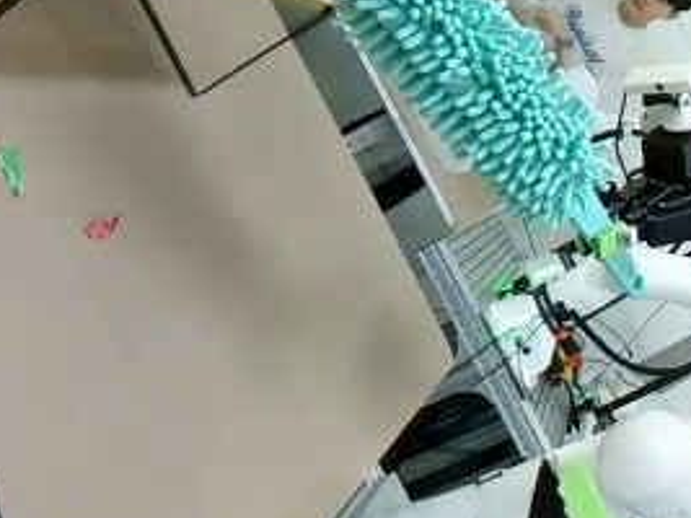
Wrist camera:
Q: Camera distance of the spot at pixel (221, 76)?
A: 97.9 centimeters
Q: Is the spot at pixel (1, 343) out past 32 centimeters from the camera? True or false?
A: true
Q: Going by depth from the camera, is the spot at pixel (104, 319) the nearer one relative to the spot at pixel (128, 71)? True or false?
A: true
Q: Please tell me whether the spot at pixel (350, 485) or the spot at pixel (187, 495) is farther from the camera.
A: the spot at pixel (350, 485)
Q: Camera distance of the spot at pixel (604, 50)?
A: 365.6 centimeters
